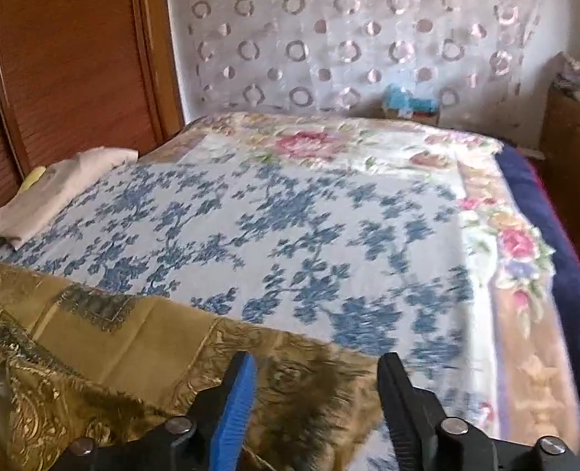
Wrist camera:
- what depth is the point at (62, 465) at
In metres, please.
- ~0.054 metres
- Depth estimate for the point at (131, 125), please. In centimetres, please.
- ~121.1 centimetres
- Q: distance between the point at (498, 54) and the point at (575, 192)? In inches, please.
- ~35.2 inches
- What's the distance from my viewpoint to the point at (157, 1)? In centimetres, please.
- ~171.1 centimetres
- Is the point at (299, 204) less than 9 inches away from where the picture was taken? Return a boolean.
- false
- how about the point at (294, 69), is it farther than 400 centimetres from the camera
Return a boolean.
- false
